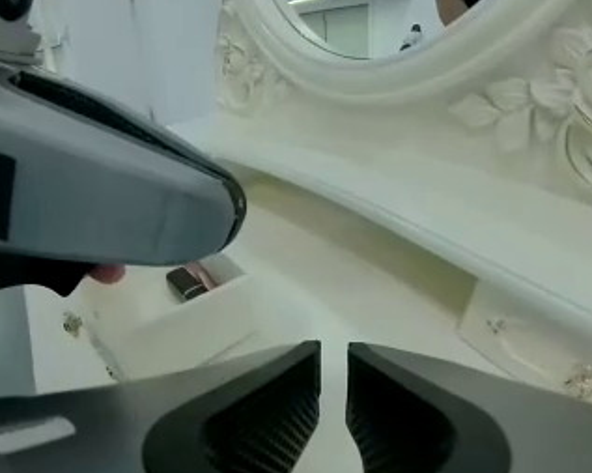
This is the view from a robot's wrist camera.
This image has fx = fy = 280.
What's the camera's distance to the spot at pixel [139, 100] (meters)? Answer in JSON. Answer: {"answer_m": 0.987}
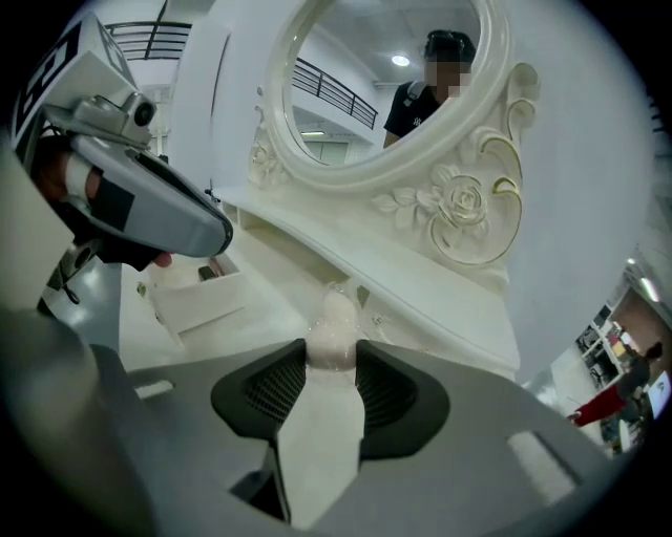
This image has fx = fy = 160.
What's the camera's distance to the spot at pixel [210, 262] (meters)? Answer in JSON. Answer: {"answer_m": 0.250}
